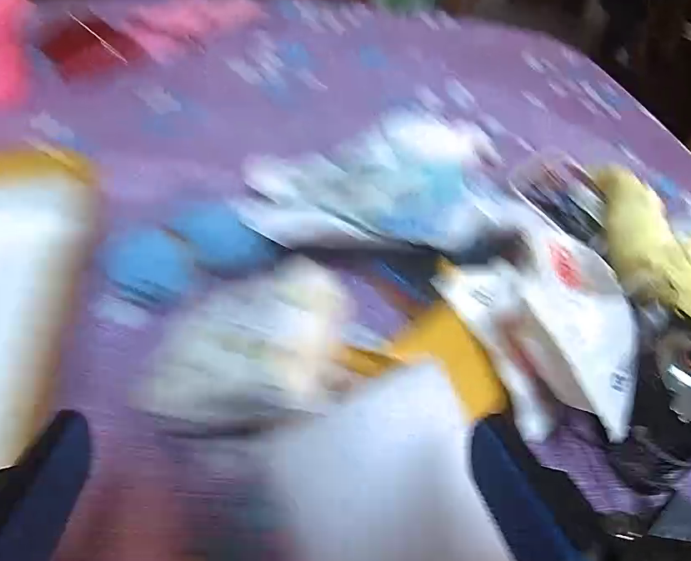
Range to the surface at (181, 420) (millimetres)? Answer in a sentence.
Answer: From the lens, the surface at (181, 420) is about 192 millimetres away.
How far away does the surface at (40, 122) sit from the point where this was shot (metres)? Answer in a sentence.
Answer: From where the picture was taken, the surface at (40, 122) is about 0.348 metres away.
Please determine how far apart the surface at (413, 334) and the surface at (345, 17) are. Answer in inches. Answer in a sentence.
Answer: The distance of the surface at (413, 334) from the surface at (345, 17) is about 20.6 inches.
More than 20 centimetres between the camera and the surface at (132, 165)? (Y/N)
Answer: Y.
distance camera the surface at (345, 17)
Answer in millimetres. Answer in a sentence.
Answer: Measured from the camera, the surface at (345, 17) is 589 millimetres away.
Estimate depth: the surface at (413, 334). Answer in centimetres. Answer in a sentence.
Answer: Relative to the camera, the surface at (413, 334) sits at a depth of 20.2 centimetres.
